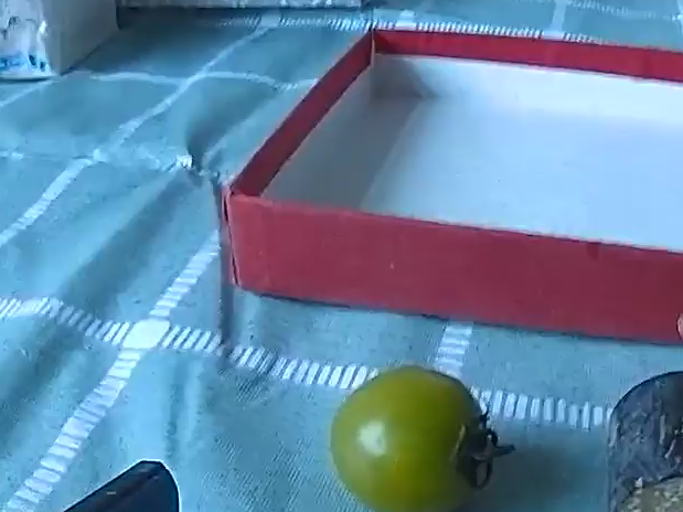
Left/right direction to push the green tomato at 409,443 to the shallow red box at 545,258: right.
With respect to the dark sugarcane stub, the shallow red box at 545,258 is positioned to the left in the frame.
Vertical direction in the photo, the shallow red box at 545,258 to the green tomato at 409,443: down.
